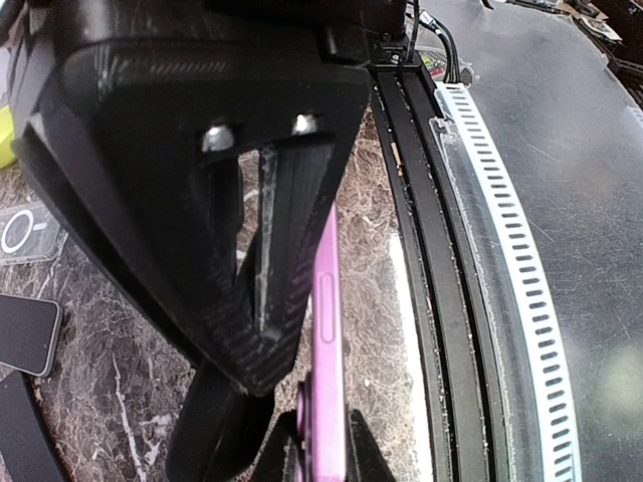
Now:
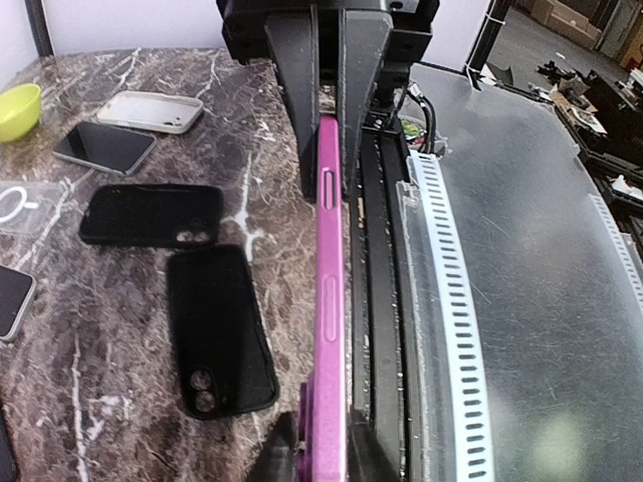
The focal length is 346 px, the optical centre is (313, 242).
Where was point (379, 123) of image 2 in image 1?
[396, 58]
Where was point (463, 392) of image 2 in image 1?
[539, 345]
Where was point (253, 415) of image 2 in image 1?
hidden
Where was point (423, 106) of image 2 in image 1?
[439, 33]
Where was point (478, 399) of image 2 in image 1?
[555, 350]
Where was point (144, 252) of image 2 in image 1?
hidden
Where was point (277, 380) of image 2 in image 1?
hidden
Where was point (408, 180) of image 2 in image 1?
[441, 115]
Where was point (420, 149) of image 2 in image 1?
[445, 79]
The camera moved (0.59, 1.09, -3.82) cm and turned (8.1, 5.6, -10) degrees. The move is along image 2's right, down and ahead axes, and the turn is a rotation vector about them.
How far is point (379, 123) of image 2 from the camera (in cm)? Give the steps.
Match in image 1: (396, 58)
Lens distortion: too large to triangulate
Depth by eye ~ 45.6 cm
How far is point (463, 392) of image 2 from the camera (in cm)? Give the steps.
Match in image 1: (539, 345)
Lens distortion: too large to triangulate
Depth by eye ~ 26.6 cm
